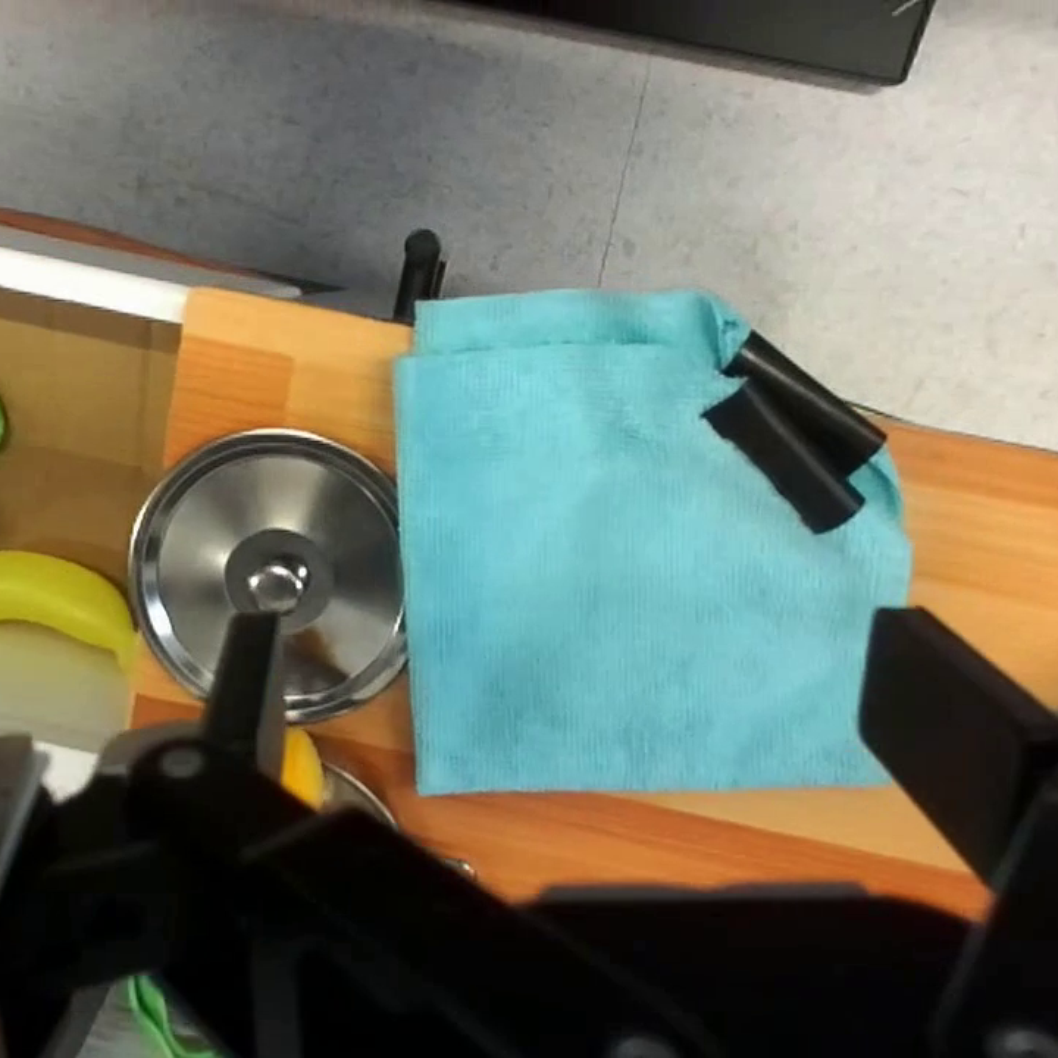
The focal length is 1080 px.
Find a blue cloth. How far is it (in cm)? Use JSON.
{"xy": [634, 587], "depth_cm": 34.4}
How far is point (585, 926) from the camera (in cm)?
8.6
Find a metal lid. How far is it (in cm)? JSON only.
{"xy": [272, 515], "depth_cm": 35.5}
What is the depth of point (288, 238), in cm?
94.4
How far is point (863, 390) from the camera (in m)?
0.931
